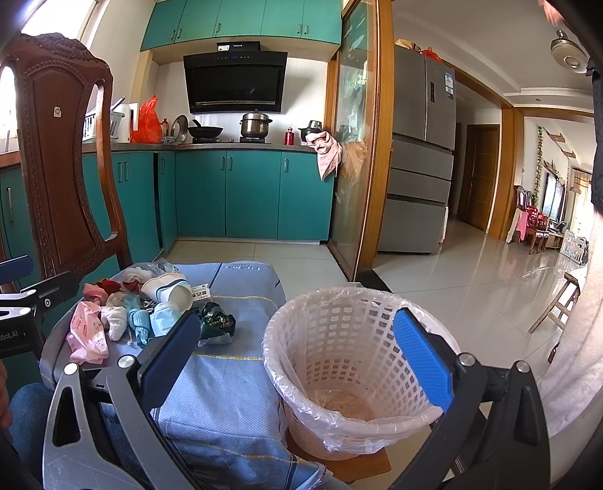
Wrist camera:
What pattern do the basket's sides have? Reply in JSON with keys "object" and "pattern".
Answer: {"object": "basket", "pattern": "grid of small holes"}
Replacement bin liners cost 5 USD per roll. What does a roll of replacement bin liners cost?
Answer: A roll costs 5 USD.
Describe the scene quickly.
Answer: A gripper's view of a home kitchen with teal cabinets, a pile of crumpled trash on a chair covered in blue fabric, a lined white basket beside it, and a grey fridge behind.
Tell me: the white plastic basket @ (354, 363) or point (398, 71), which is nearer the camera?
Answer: white plastic basket @ (354, 363)
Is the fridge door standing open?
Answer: No, the fridge doors are closed.
